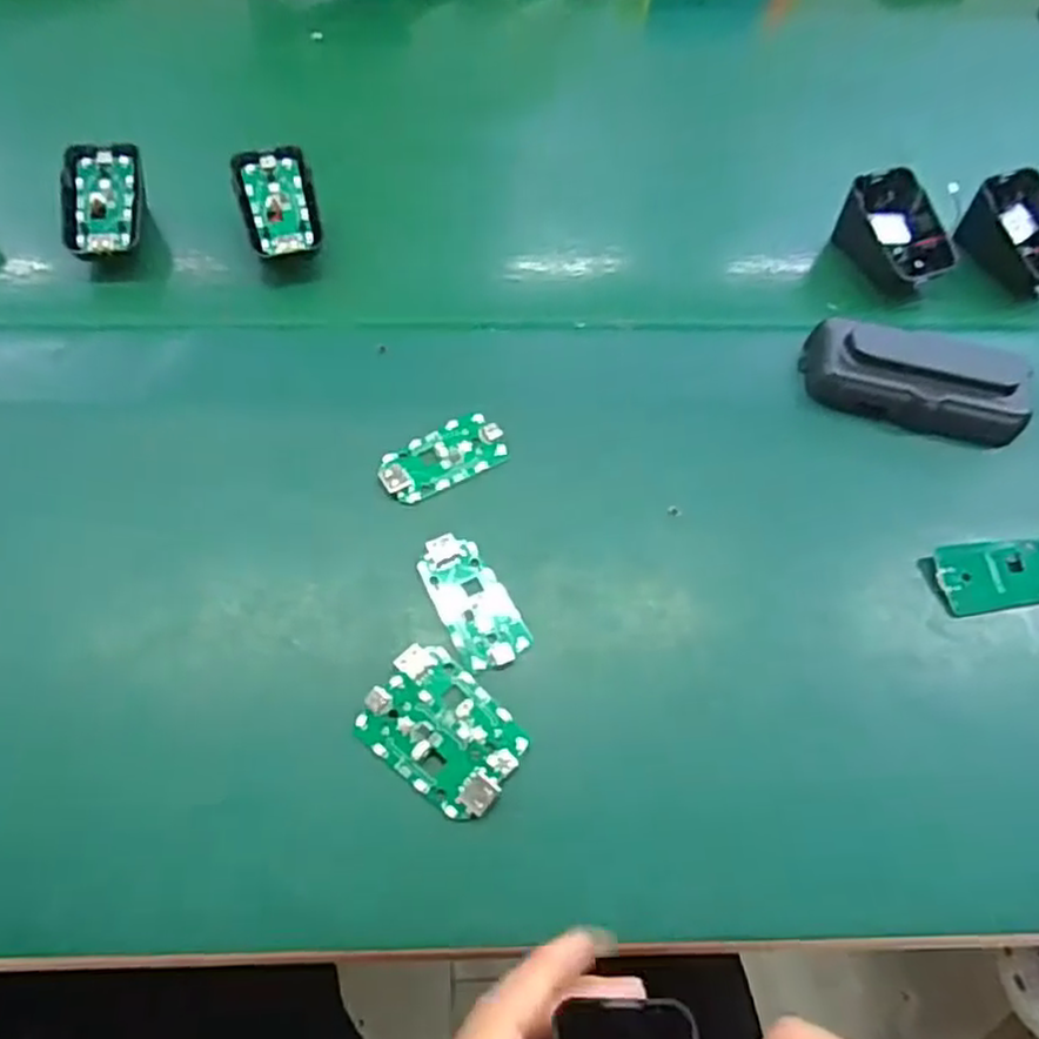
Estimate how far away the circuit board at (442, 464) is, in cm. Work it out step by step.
Edges: (382, 488), (501, 429)
Real size ≈ 6.5 cm
Size in pixels = √((501 - 382)² + (488 - 429)²) = 133 px
Focal length ≈ 810 px
Depth = focal length × real size / size in pixels = 810 × 6.5 / 133 = 39.6 cm
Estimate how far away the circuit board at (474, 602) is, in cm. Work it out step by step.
Edges: (437, 537), (506, 666)
Real size ≈ 6.5 cm
Size in pixels = √((506 - 437)² + (666 - 537)²) = 146 px
Depth = focal length × real size / size in pixels = 810 × 6.5 / 146 = 36.1 cm
